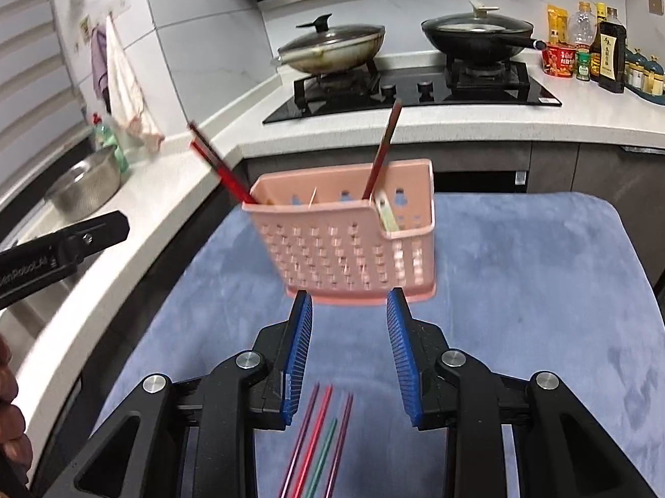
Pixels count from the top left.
(1) With the gripper fingers opening to 0.08 m, is the pink holder near x=328, y=241 narrow enough to fit between them? Answer yes or no.
Solution: No.
(2) The location of the dark red chopstick near x=345, y=421: how do I move the green chopstick near x=320, y=467 there, using the camera's left/right, up/down and forward/back?
Solution: Right: 0.023 m, up: 0.033 m and forward: 0.034 m.
(3) If the green chopstick near x=320, y=467 stays put, does the metal pot near x=336, y=49 need a nudge closer to the camera or farther from the camera to meet it?
Solution: Closer.
(4) The pink holder near x=328, y=241 is the target. Does the metal pot near x=336, y=49 need to go farther from the camera or closer to it to reach it? Answer with one word.
Solution: Closer.
(5) Image-space vertical direction needed to move the green chopstick near x=320, y=467 onto the metal pot near x=336, y=49: up or down?
Solution: Up.
(6) Is the dark red chopstick near x=345, y=421 down or up from the pink holder near x=328, y=241, going by the image?
Solution: Down.
